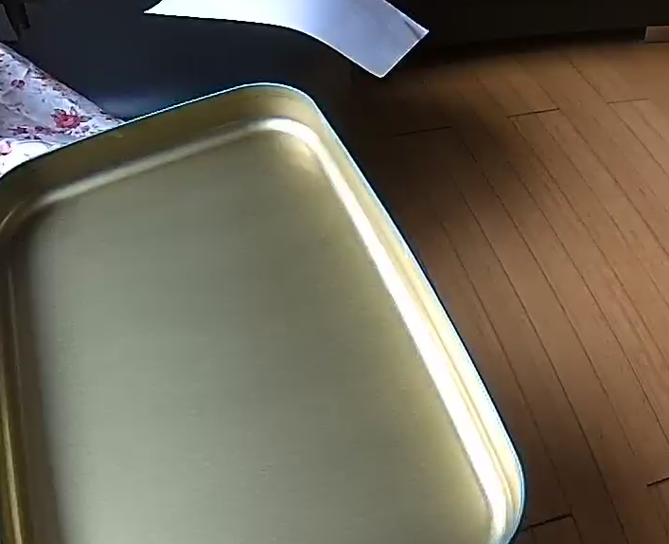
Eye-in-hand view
- Give me the depth of the point at (629,367). Tell me briefly.
- It's roughly 723 millimetres from the lens.
- Quick one: depth of the tin tray at (242,374)? Tell me briefly.
- Around 307 millimetres.
- Depth to the point at (322,51), please. Tell me briefly.
- Looks like 637 millimetres.
- How much distance separates the camera from the point at (308,172)? Tell me briefly.
- It's roughly 387 millimetres from the lens.
- Note to self: check how much farther the point at (552,216) is from the camera than the point at (658,410). Tell me briefly.
- The point at (552,216) sits 182 millimetres further back.
- What's the range from the camera to the point at (304,325)? Tell me briefly.
- Somewhere near 322 millimetres.
- Next, the distance between the tin tray at (242,374) and the point at (322,51). Tell me briefly.
- Roughly 415 millimetres.
- depth of the point at (495,488)
Tell me briefly.
- It's 263 millimetres away.
